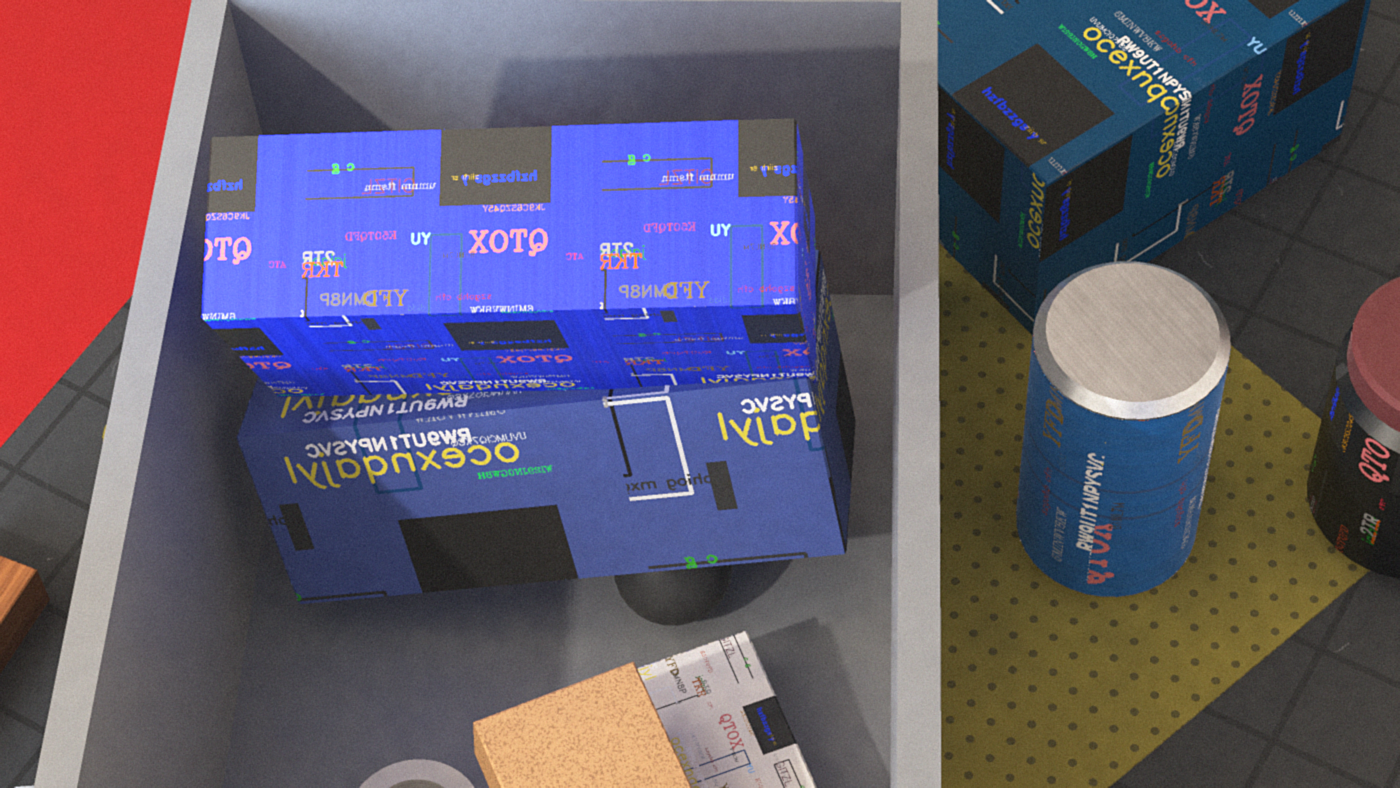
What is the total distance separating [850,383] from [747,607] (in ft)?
0.352

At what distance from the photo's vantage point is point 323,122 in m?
1.045

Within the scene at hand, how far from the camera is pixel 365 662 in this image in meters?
1.028

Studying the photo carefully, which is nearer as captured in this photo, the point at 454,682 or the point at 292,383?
the point at 292,383

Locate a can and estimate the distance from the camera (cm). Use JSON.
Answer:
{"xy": [1119, 427], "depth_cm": 94.2}

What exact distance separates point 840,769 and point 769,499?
0.105 m

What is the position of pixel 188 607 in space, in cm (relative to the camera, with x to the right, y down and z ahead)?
(-17.1, 7.1, 94.7)

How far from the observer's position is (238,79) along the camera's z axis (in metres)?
1.011

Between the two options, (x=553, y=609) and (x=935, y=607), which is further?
(x=553, y=609)

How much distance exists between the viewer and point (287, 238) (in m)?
0.870

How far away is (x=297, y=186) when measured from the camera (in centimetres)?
87.4

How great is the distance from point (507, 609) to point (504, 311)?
8.25 inches

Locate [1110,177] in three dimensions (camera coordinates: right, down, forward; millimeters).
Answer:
(153, -80, 1055)

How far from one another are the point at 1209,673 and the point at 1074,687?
0.160 feet

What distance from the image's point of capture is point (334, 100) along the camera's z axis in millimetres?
1034

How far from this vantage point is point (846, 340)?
1103 mm

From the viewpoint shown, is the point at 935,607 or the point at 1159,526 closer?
the point at 935,607

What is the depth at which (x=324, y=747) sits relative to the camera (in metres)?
1.009
